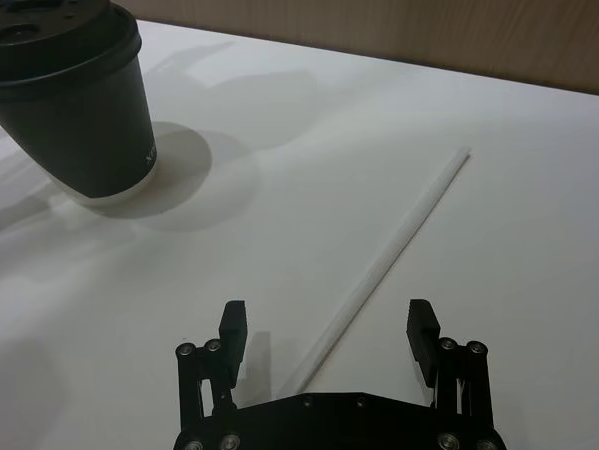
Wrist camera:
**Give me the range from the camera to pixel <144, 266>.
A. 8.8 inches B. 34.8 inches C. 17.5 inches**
A.

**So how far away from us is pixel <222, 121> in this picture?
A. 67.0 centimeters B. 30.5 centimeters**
B.

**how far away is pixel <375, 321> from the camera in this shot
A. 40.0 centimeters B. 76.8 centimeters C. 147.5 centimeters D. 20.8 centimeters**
D.

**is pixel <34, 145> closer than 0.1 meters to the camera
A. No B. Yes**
A.

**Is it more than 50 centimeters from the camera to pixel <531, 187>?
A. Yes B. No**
B.

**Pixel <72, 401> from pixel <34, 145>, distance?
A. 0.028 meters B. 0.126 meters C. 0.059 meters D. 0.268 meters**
B.

